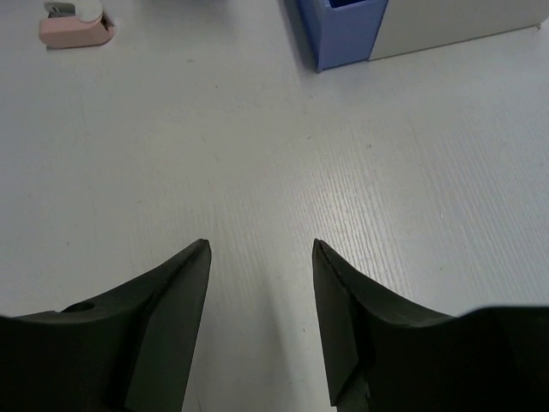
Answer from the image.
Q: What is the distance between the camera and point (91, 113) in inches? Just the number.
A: 12.4
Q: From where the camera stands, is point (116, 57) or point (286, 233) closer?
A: point (286, 233)
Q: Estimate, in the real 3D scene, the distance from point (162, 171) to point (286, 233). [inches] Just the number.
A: 4.8
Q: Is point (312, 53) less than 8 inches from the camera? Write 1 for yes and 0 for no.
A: 0
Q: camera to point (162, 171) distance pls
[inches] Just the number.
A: 11.7
